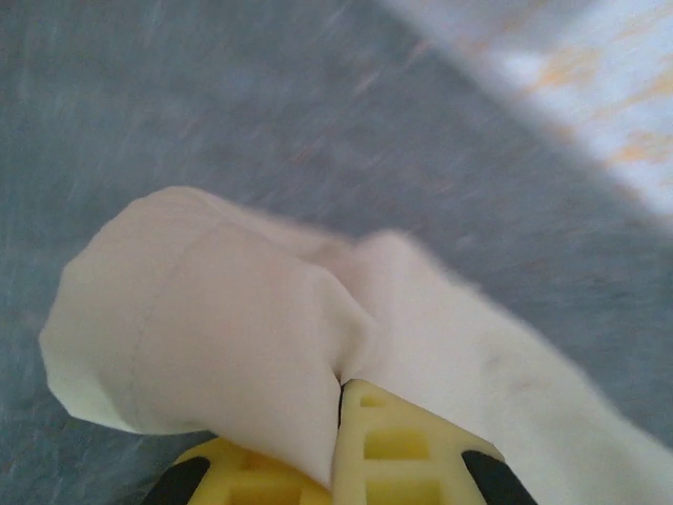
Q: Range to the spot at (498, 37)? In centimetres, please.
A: 36.6 cm
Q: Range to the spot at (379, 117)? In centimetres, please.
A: 29.6 cm
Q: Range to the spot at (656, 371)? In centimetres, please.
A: 43.8 cm
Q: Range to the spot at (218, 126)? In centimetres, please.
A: 23.3 cm
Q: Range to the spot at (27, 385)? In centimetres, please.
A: 17.0 cm
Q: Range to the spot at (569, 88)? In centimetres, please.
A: 39.4 cm
